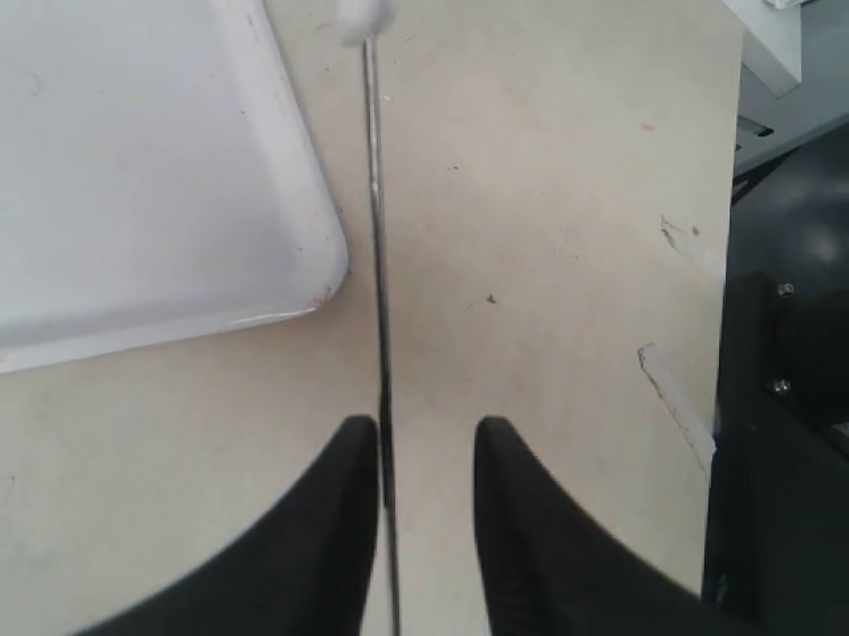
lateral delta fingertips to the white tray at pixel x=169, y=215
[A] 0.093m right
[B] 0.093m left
B
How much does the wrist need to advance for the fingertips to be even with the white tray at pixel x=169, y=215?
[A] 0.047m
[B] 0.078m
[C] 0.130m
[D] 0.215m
C
